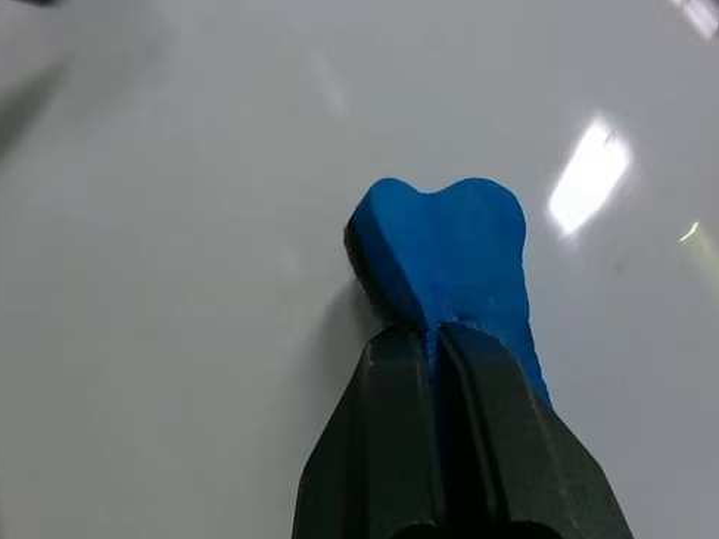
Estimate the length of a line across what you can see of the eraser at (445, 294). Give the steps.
Real size: about 2.9 cm
Opposite edges: (379, 304), (525, 283)
Size in the image = sqrt((525 - 379)^2 + (304 - 283)^2) = 148 px
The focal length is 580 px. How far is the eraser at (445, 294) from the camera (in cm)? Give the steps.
Distance = focal length * real size / size in the image = 580 * 2.9 / 148 = 11.4 cm
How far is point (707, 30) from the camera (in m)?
0.142
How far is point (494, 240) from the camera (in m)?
0.113
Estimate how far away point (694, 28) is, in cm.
14.2
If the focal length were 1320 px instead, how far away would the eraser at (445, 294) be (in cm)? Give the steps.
Distance = focal length * real size / size in the image = 1320 * 2.9 / 148 = 25.9 cm
